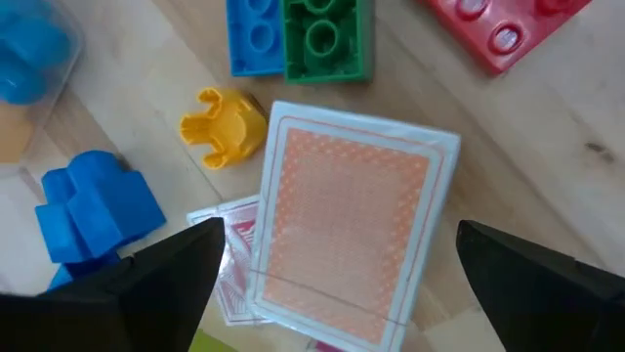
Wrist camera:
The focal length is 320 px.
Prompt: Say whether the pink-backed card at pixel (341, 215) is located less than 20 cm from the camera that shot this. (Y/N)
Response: Y

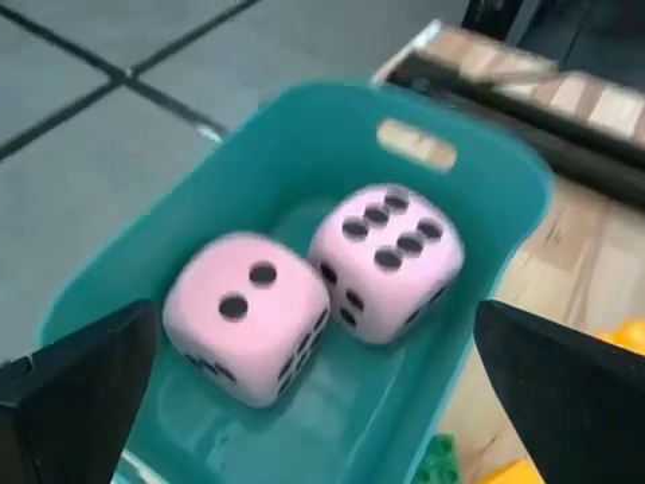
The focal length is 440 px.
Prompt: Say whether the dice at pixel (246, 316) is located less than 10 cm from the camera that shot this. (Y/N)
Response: N

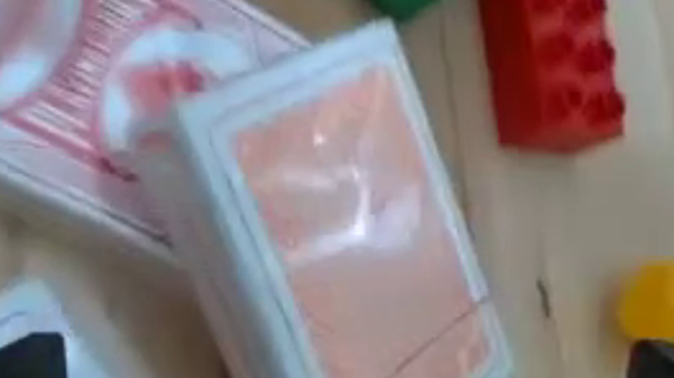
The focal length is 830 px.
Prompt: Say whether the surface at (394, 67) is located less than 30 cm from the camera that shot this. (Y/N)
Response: Y

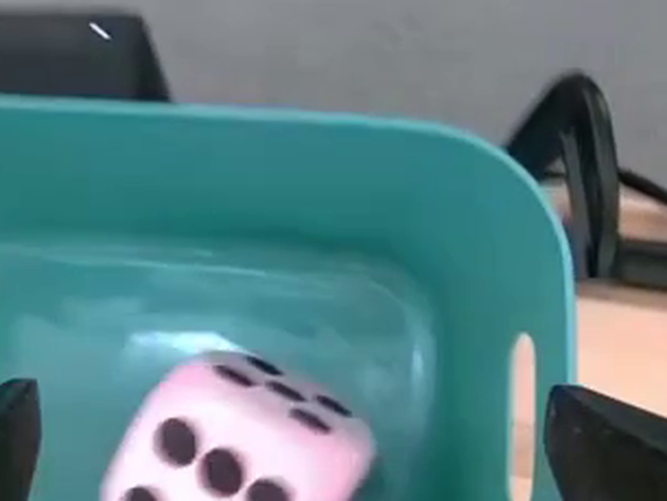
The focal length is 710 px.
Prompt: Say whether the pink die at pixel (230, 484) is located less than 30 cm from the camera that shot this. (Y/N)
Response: Y

